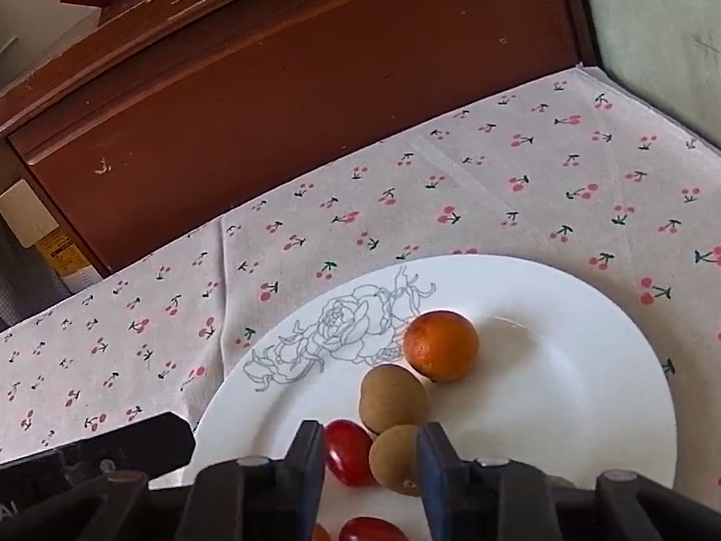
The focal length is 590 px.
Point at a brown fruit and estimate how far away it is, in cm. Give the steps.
Location: (398, 460)
Opposite edges: (394, 426), (394, 490)
Apparent span = 490 − 426 = 64 px
Actual span ≈ 2.4 cm
Distance = focal length × actual span ÷ apparent span = 590 × 2.4 ÷ 64 = 22.1 cm
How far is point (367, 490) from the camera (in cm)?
22.2
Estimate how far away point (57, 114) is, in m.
0.381
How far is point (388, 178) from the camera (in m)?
0.374
